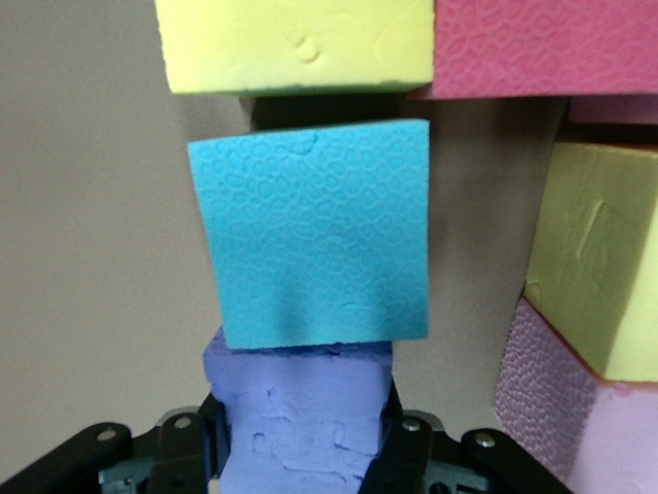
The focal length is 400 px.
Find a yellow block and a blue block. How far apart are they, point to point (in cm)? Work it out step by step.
Yellow block: pixel (229, 46), depth ≈ 9.0 cm
Blue block: pixel (314, 213), depth ≈ 9.8 cm
Gap in the image plane ≈ 4.2 cm
Depth gap = 9.8 − 9.0 = 0.8 cm
Straight-line distance = √(gap in the image plane² + depth gap²) = √(4.2² + 0.8²) = 4.3 cm
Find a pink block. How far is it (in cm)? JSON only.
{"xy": [590, 427], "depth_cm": 12.1}
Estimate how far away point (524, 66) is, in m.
0.088
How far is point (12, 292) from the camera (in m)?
0.184
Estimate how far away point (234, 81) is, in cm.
9.3
